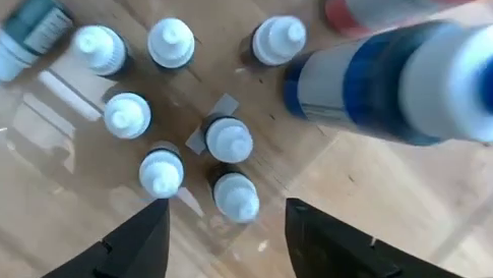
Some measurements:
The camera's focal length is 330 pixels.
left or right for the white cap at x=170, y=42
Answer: Left, I think.
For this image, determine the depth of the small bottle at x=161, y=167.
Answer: Roughly 12.8 cm.
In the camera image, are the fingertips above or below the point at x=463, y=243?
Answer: The fingertips appear above the point at x=463, y=243 in the camera image.
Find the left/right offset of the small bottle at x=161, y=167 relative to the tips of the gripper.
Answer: Maybe 2.5 cm left.
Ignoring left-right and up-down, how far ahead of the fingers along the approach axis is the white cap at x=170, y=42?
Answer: Around 2.6 cm forward.
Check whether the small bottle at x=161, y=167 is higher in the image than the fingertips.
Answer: Yes.
